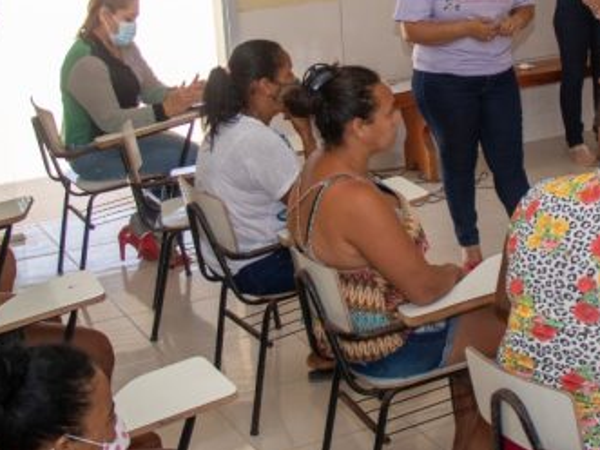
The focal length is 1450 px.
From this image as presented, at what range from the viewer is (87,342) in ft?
15.0

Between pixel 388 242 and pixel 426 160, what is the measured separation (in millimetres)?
3657

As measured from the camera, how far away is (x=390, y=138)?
406 cm

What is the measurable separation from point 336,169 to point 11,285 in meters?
2.06

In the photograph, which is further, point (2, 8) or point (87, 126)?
point (2, 8)

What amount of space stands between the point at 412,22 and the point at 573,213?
2688mm

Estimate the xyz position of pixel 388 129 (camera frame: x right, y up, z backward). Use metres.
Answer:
(0.25, 0.26, -4.03)

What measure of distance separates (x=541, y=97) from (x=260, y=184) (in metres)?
3.51

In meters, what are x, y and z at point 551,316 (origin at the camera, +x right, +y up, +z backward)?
(0.54, -0.20, -3.09)

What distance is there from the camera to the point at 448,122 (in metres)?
5.69

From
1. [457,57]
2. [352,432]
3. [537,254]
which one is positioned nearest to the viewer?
[537,254]

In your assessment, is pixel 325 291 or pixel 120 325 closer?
pixel 325 291

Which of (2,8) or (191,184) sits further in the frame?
(2,8)

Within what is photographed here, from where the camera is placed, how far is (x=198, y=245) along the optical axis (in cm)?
495

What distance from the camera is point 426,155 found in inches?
290

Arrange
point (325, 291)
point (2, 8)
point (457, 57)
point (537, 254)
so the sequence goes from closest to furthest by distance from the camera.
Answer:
point (537, 254), point (325, 291), point (457, 57), point (2, 8)

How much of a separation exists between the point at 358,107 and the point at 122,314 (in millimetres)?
2240

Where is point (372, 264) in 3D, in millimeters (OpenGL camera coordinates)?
(191, -103, -3814)

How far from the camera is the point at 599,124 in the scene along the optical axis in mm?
3531

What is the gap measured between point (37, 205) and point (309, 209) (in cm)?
383

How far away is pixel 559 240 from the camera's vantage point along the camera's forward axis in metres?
3.04

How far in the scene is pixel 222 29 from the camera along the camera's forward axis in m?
7.32

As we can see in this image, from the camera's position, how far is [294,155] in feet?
15.8
